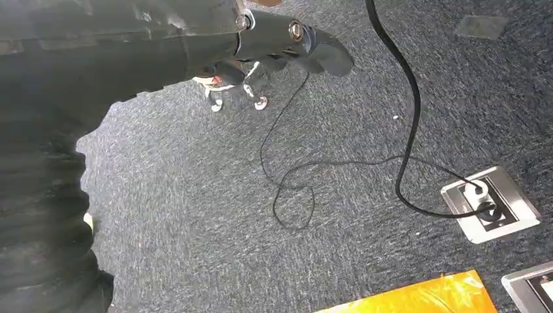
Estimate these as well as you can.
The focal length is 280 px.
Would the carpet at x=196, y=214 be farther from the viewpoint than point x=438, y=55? yes
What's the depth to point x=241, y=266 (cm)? roughly 78.4 cm
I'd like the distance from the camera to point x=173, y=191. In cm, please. roughly 107.7 cm
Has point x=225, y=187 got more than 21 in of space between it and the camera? yes
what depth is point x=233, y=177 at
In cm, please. roughly 93.4 cm
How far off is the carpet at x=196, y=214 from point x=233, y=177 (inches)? roughly 7.2 in
